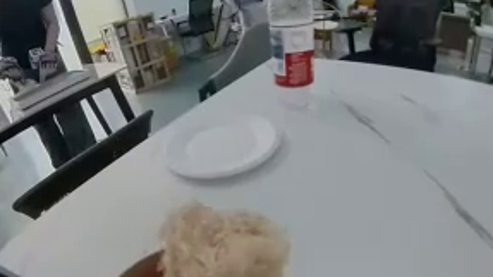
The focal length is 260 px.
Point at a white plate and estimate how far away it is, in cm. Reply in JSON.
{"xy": [213, 148], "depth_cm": 33.3}
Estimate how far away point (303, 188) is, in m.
0.252
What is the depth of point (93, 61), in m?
3.653
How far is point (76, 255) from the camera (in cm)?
23.3
